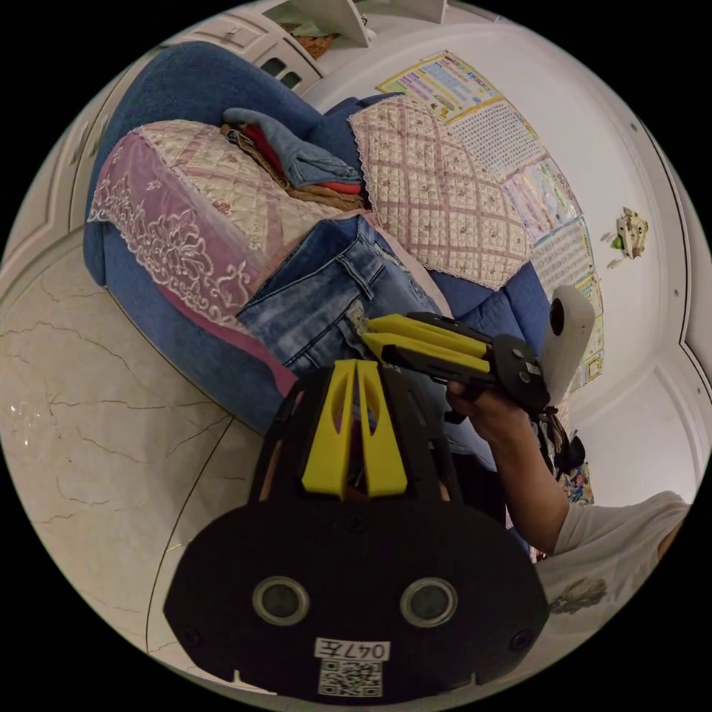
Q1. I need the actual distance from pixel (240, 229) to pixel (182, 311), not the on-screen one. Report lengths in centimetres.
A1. I get 15.0 cm.

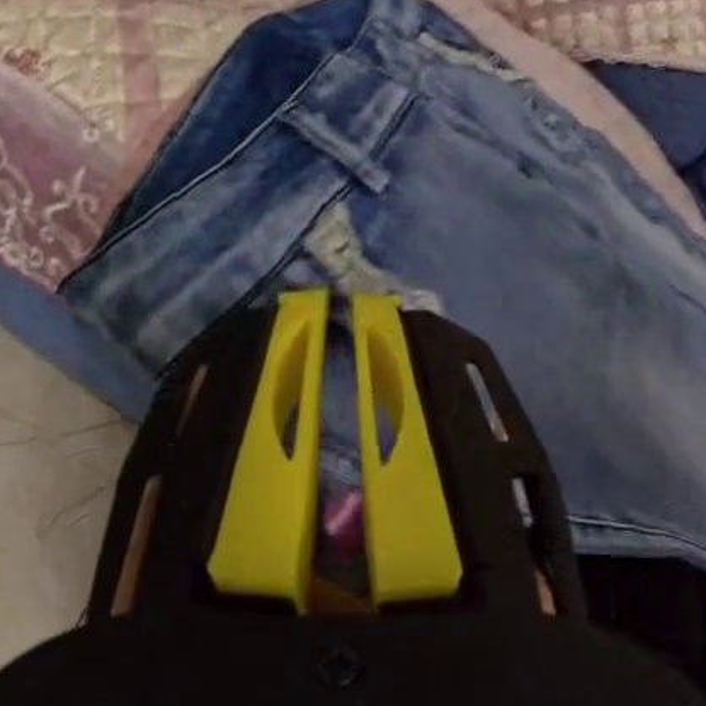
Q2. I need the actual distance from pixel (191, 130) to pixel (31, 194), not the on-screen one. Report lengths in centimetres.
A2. I get 10.0 cm.

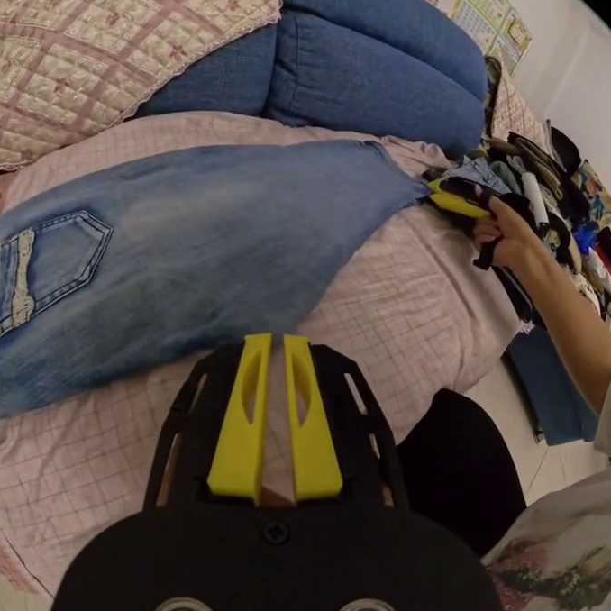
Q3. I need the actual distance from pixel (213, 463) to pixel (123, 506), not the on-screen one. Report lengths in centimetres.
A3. I get 16.0 cm.

